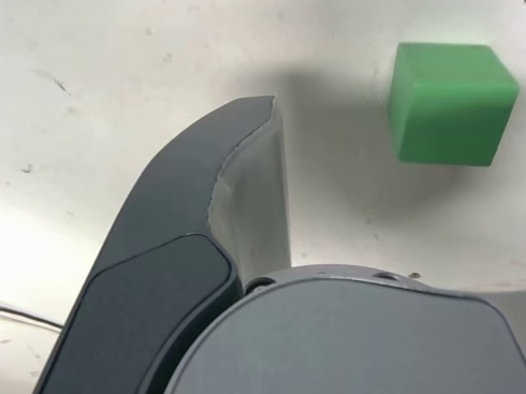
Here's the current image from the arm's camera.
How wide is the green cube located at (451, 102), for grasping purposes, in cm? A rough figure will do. approximately 5 centimetres
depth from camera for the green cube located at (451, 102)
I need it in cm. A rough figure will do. approximately 16 centimetres
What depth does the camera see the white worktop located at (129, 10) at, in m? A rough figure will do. approximately 0.20 metres
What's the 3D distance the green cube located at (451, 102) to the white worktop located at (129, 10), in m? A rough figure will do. approximately 0.15 metres
